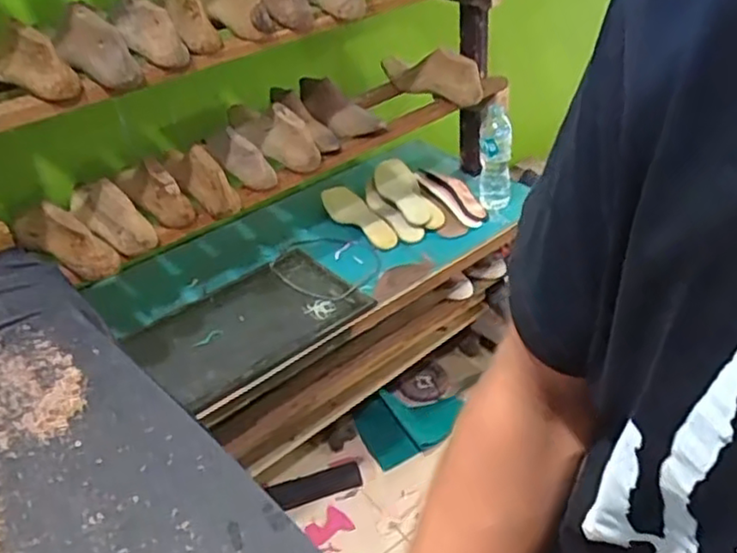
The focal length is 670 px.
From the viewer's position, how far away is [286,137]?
3.753 feet

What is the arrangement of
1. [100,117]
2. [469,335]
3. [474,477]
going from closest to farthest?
[474,477], [100,117], [469,335]

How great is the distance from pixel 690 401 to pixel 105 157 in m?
1.205

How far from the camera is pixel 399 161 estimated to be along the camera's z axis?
5.071ft

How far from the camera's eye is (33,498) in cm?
62.0

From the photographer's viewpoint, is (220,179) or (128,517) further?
(220,179)

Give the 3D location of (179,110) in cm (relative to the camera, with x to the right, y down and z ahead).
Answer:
(-35.1, -30.8, 125.7)

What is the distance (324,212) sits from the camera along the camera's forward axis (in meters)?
1.474

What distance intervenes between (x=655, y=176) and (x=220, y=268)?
1.213 metres

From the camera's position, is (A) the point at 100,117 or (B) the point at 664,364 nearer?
(B) the point at 664,364

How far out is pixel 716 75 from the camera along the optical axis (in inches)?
8.74

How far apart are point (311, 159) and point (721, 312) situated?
933 millimetres

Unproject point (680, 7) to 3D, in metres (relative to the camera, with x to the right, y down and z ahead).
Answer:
(0.109, -0.094, 0.233)

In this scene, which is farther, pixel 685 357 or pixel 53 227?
pixel 53 227

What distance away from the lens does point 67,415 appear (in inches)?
27.22

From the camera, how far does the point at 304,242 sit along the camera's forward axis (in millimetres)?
1423

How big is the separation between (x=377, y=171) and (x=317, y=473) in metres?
0.773

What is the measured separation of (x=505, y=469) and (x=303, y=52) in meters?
1.165

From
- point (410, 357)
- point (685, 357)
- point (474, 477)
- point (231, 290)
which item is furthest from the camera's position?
point (410, 357)

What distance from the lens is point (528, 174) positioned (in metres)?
2.043

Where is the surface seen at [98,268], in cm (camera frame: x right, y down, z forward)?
(-36.2, -1.1, 90.7)

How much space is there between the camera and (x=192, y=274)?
1.341 m

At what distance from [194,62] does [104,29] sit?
0.456 feet
